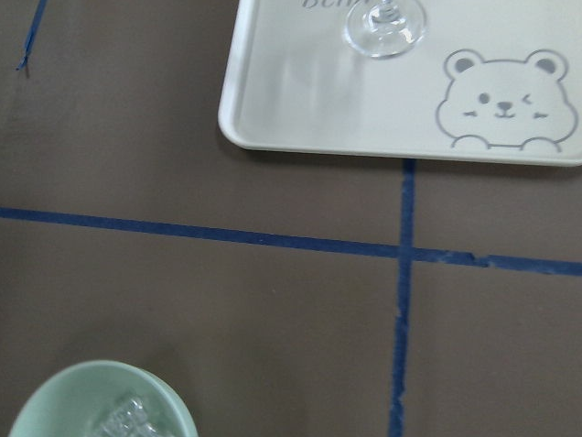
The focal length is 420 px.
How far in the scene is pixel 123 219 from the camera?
1.228 ft

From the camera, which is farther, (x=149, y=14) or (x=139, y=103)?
(x=149, y=14)

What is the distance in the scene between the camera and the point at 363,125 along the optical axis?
0.353 meters

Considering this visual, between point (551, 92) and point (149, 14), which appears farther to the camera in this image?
point (149, 14)

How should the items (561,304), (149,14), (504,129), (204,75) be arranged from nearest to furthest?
(561,304)
(504,129)
(204,75)
(149,14)

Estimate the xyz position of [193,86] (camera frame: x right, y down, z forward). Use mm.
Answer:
(-91, -124, 396)

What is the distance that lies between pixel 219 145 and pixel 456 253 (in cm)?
21.6

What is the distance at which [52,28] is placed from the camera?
45.0 centimetres

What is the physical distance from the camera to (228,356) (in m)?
0.327

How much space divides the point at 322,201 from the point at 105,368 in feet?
0.658

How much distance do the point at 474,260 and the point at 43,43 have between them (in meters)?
0.473

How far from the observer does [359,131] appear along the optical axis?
0.351m

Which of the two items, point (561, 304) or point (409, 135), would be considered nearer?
point (561, 304)

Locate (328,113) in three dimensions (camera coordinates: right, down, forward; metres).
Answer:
(0.032, -0.090, 0.361)

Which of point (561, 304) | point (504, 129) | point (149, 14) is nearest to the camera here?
point (561, 304)

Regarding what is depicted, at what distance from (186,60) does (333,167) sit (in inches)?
7.20

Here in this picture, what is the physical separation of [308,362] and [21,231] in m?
0.289

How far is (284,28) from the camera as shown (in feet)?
1.287

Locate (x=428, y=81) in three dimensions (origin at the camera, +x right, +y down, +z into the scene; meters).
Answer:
(0.115, -0.115, 0.353)

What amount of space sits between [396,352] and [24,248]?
337mm

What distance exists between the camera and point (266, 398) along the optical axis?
1.031 ft

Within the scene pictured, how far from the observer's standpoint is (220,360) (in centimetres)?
32.7

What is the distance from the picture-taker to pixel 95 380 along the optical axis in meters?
0.306
